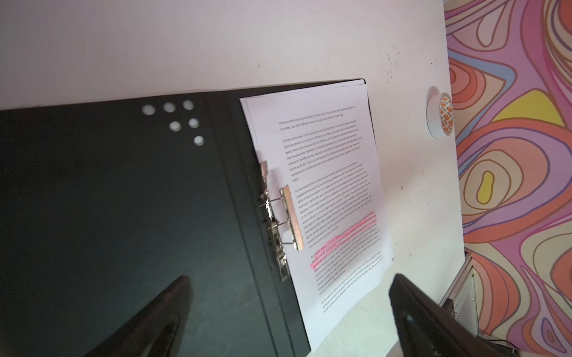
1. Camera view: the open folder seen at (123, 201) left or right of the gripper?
Left.
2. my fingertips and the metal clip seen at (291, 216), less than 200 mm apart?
Yep.
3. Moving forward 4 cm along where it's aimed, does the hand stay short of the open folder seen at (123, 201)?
Yep.
